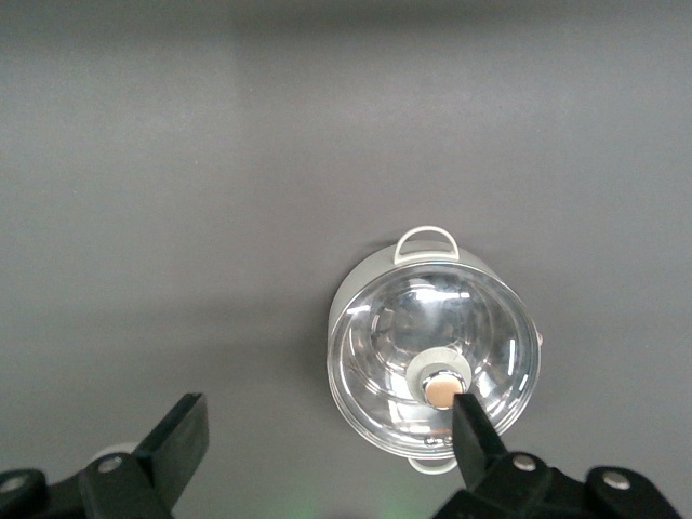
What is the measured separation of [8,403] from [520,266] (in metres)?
0.779

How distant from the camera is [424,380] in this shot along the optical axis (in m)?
0.424

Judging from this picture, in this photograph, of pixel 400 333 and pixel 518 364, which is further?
pixel 400 333

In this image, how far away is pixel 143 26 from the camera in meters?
0.516

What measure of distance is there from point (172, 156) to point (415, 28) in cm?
35.1

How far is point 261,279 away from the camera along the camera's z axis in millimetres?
583

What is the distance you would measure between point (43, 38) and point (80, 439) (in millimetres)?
566

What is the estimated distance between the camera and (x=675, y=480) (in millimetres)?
654

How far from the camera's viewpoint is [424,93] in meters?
0.533

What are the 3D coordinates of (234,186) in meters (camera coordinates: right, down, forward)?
(-0.153, -0.099, 0.556)

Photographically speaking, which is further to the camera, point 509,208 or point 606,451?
point 606,451

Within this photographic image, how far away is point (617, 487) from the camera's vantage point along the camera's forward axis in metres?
0.093

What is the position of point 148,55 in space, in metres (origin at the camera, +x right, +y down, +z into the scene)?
(-0.252, -0.259, 0.523)

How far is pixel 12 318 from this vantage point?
595 mm

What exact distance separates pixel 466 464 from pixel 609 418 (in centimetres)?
64.3

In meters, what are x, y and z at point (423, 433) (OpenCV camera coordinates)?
(0.088, 0.204, 0.496)

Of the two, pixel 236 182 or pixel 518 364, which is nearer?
pixel 518 364

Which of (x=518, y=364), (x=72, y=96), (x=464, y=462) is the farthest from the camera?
(x=72, y=96)

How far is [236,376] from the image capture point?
61.5 centimetres

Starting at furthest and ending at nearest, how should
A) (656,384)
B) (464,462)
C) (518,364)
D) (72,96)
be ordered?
(656,384), (72,96), (518,364), (464,462)

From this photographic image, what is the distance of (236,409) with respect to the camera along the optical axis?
62.6 cm

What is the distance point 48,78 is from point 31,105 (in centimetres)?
4.1

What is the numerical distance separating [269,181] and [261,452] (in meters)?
0.412
